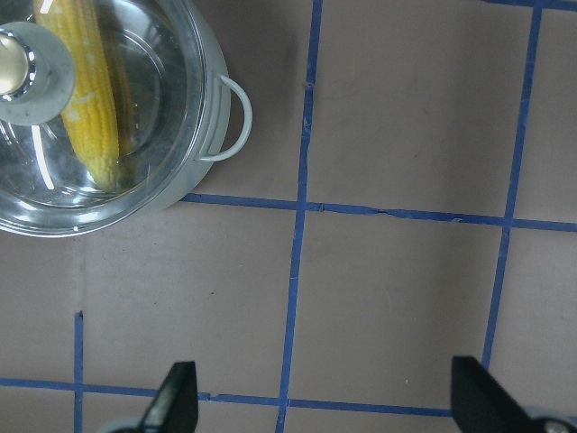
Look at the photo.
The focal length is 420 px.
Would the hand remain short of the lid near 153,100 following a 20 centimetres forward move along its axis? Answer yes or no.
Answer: yes
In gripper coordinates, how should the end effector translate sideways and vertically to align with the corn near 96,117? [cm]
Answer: 18.3 to the left, then 12.1 up
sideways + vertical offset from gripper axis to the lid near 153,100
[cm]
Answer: 14.5 to the left, then 14.2 up
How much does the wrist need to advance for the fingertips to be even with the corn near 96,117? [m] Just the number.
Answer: 0.222
